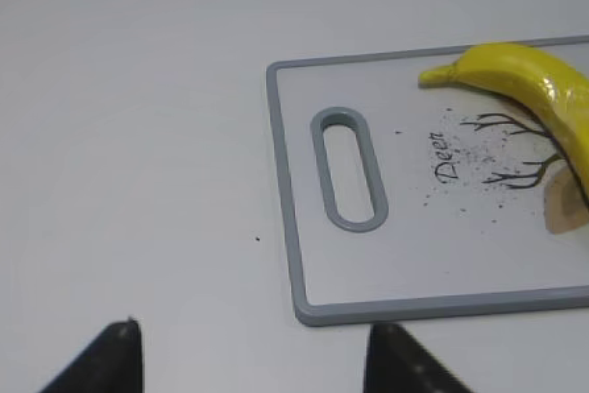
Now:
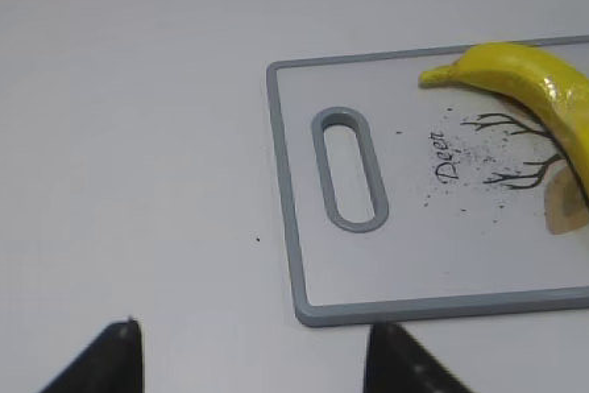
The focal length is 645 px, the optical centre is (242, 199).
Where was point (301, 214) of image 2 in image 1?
[300, 214]
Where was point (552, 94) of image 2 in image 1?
[552, 94]
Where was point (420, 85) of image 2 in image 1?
[420, 85]
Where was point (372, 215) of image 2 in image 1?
[371, 215]
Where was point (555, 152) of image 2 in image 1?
[554, 152]
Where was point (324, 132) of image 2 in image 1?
[324, 132]
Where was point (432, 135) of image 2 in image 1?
[432, 135]
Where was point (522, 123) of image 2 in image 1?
[521, 123]
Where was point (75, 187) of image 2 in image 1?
[75, 188]
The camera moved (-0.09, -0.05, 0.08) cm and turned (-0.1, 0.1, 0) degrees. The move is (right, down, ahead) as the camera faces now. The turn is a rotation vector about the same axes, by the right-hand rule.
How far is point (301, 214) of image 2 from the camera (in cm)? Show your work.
Same point in image 1: (300, 214)
Lens distortion: small
Without the rotation = (300, 214) rotated by (0.1, -0.1, 0) degrees = (299, 213)
Parallax in x = 299 - 301 = -2 px, too small to triangulate
Estimated depth ≈ 41.9 cm
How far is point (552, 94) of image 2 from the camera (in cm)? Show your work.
Same point in image 1: (552, 94)
Lens distortion: small
Without the rotation = (552, 94) rotated by (0.1, -0.1, 0) degrees = (551, 93)
Parallax in x = 551 - 552 = -1 px, too small to triangulate
Estimated depth ≈ 43.4 cm
